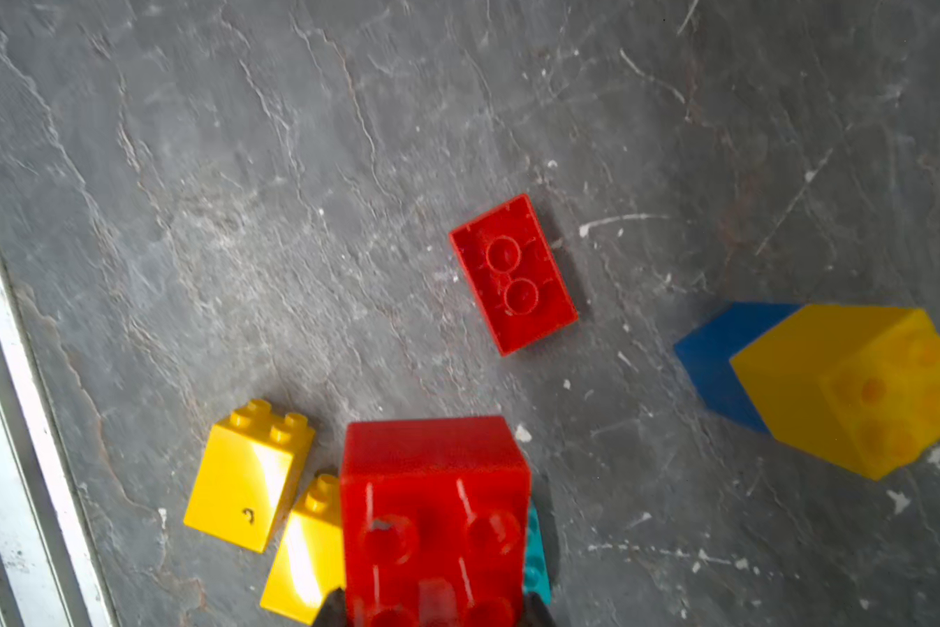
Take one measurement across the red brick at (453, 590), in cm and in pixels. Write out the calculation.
Real size ~ 3.0 cm
Edges: (345, 590), (522, 590)
Size in the image = 522 - 345 = 177 px
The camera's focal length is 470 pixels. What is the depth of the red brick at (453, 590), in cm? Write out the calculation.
Distance from the camera = focal length * real size / size in the image = 470 * 3.0 / 177 = 8.0 cm
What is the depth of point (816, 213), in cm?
19.3
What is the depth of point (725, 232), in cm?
19.3
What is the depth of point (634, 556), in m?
0.208
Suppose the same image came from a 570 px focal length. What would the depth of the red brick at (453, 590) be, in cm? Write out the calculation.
Distance from the camera = focal length * real size / size in the image = 570 * 3.0 / 177 = 9.7 cm
